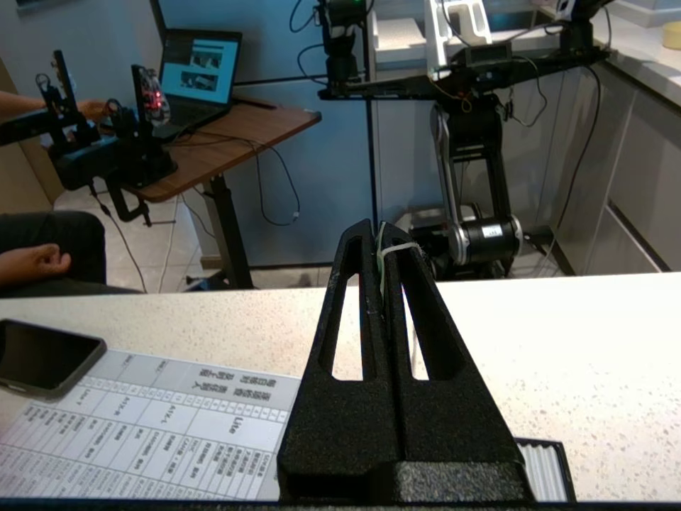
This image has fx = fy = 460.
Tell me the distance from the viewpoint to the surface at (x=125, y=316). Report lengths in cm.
55.6 cm

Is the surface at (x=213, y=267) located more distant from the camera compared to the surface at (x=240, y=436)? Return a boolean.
true

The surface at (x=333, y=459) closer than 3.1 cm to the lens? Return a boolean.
false

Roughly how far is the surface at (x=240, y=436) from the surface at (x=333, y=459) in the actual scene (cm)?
38.6 cm

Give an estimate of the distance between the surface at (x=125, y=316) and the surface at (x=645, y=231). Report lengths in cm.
126.3 cm

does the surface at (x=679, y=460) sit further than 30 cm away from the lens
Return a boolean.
true

